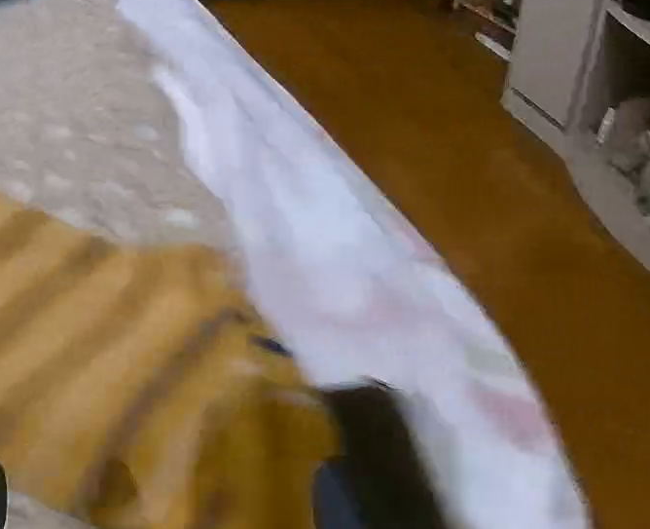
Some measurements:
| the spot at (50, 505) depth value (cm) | 17.4 |
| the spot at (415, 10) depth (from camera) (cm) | 235.8 |
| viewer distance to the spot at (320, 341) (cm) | 25.6 |
